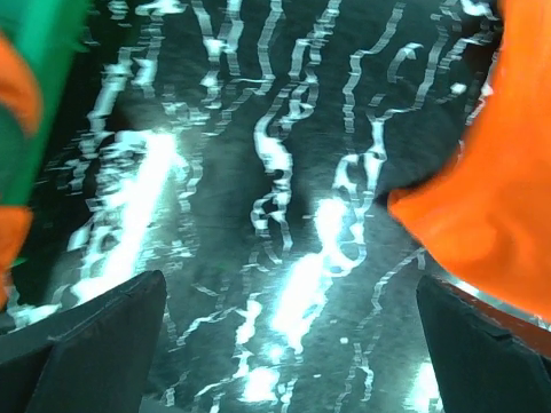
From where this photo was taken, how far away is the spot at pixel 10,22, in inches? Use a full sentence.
The distance from the camera to the spot at pixel 10,22 is 10 inches.

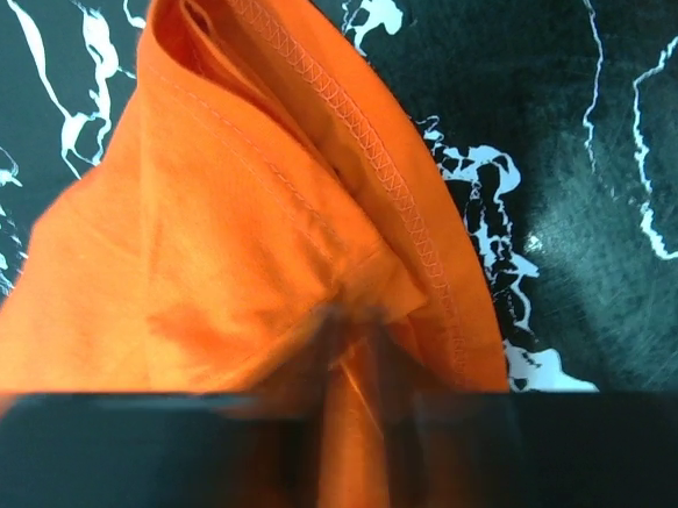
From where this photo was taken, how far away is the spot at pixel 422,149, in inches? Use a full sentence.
The distance from the camera to the spot at pixel 422,149 is 5 inches.

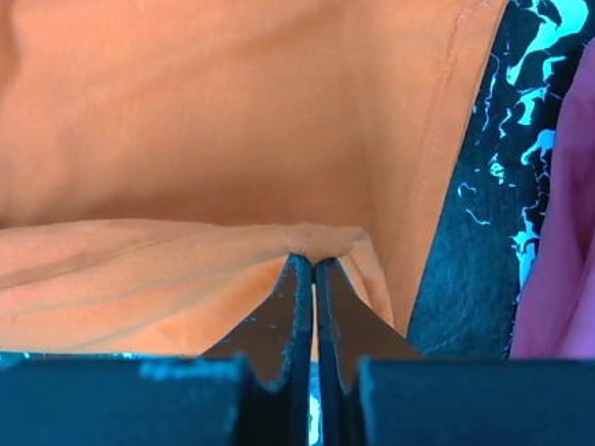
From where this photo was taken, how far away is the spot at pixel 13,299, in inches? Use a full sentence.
The distance from the camera to the spot at pixel 13,299 is 8 inches.

